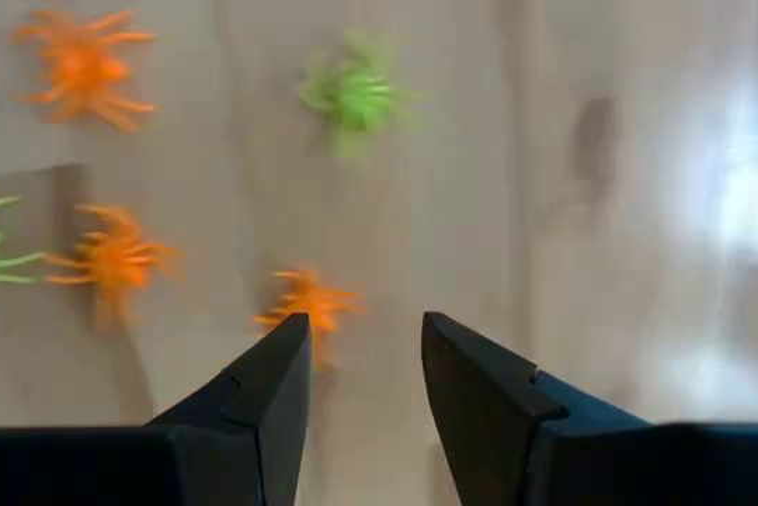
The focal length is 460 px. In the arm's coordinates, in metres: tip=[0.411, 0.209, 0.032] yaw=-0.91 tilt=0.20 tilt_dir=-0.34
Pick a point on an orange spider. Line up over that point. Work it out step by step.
Orange spider: at (310, 298)
Going straight down, the gripper lands at: (344, 283)
Error right in the picture ≈ -0.011 m
Error up in the picture ≈ -0.004 m
Picture right, in the arm's axes = (cos(yaw), sin(yaw)) = (cos(-0.91), sin(-0.91)) = (0.614, -0.790)
Picture up, in the arm's axes = (-sin(yaw), cos(yaw)) = (0.790, 0.614)
Move = error right × picture right + error up × picture up = -0.011 × (0.614, -0.790) + (-0.004) × (0.790, 0.614) = (-0.010, 0.006) m
New position = tip + move = (0.411, 0.209) + (-0.010, 0.006) = (0.401, 0.215) m
Distance to move = √((-0.010)² + 0.006²) = 0.012 m
Lined up to begin with (within 0.02 m)? 0.012 < 0.02, so yes
